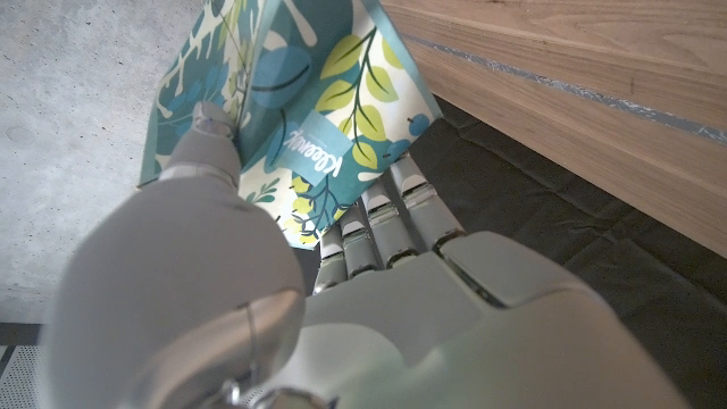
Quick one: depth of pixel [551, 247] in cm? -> 51.5 centimeters.
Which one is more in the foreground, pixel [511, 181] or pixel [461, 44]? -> Pixel [461, 44].
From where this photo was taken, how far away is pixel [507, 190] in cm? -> 60.7 centimeters.
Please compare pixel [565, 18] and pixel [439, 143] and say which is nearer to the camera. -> Pixel [565, 18].
